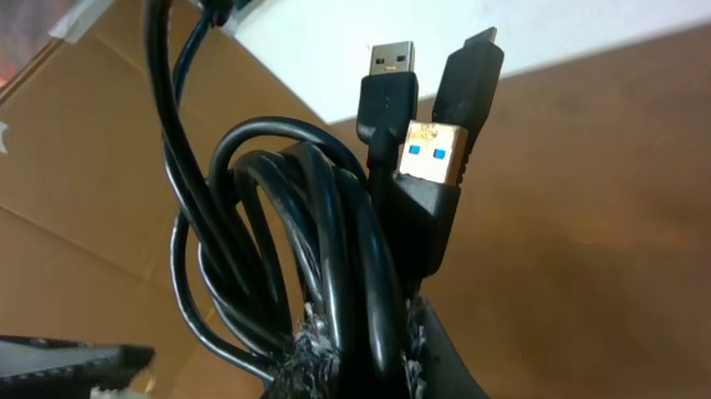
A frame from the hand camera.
Find the depth of the point at [233, 40]. Use a full sentence.
Answer: The point at [233, 40] appears at a camera distance of 106 centimeters.
How much distance separates the camera from the point at [559, 4]? Use a full sentence.
Answer: The depth of the point at [559, 4] is 62 centimeters.
does the camera sit more than 160 centimeters from the point at [55, 101]
Yes or no?
Answer: No.
depth from camera for the point at [607, 32]
Use a full sentence.
Answer: The z-distance from the camera to the point at [607, 32] is 62 centimeters.
please estimate depth for the point at [287, 91]
Use a full sentence.
Answer: The scene depth at the point at [287, 91] is 116 centimeters.
Which is closer to the camera if you compare the point at [650, 386] and the point at [598, 237]? Use a full sentence.
Answer: When the point at [650, 386] and the point at [598, 237] are compared by distance to the camera, the closer is the point at [650, 386].
Estimate how far the point at [607, 32] lies from the point at [287, 91] in the physical scene. Use a full sentence.
Answer: The real-world distance between the point at [287, 91] and the point at [607, 32] is approximately 79 centimeters.
